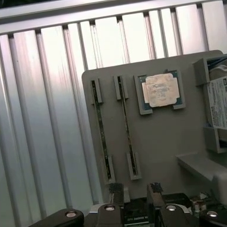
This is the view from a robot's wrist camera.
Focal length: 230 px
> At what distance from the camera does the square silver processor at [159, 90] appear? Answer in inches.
12.5 in
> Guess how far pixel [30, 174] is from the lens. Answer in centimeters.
34.3 cm
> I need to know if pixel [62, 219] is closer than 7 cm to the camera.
no
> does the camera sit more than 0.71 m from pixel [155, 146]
no
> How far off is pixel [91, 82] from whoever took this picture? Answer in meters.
0.307 m
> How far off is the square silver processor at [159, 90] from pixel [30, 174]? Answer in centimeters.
22.3 cm
